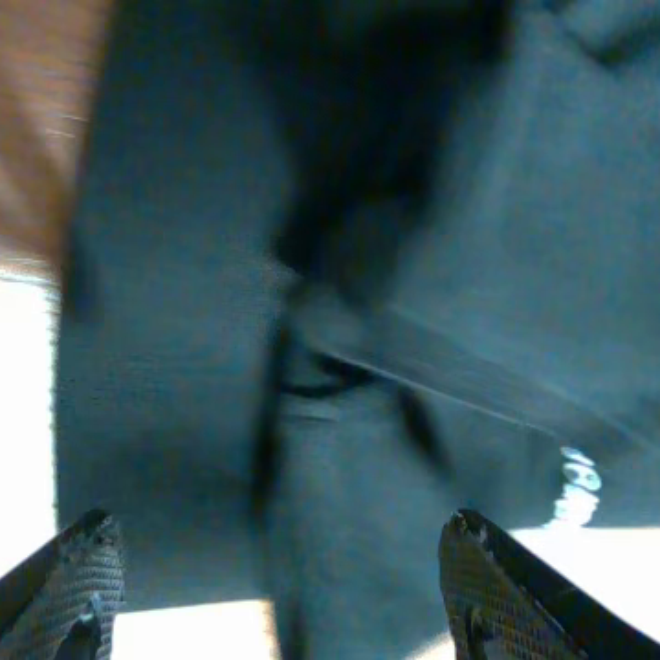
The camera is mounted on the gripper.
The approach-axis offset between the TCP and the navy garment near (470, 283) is 79 millimetres.
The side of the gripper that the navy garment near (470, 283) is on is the right.
